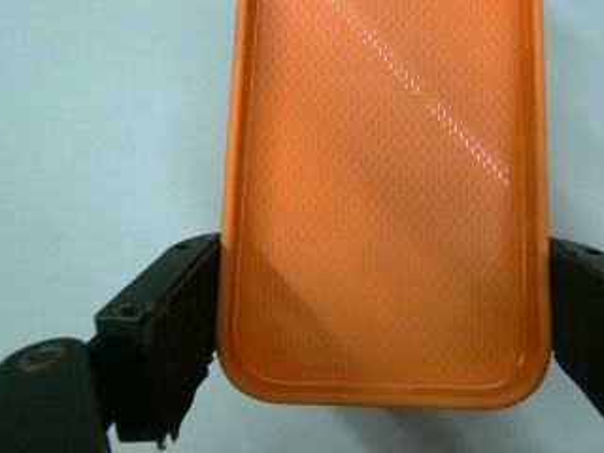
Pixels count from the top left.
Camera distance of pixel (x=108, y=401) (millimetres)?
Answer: approx. 63 millimetres
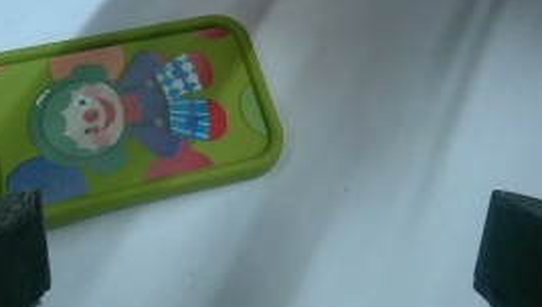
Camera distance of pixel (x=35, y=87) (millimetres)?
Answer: approx. 167 millimetres
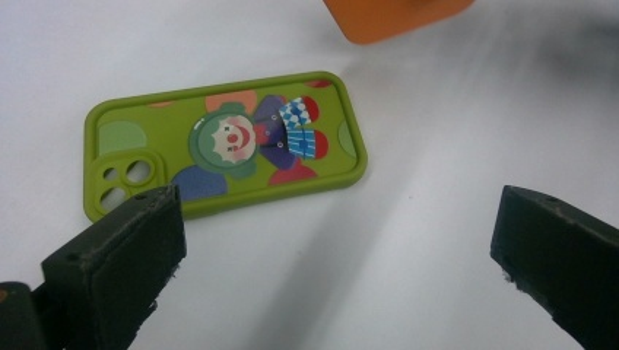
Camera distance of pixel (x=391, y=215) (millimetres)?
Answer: approx. 180 millimetres
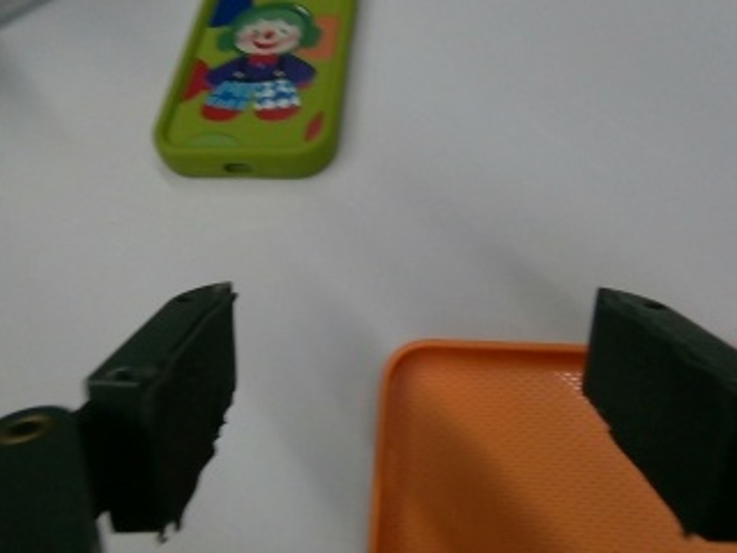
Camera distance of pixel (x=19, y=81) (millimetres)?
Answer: approx. 245 millimetres
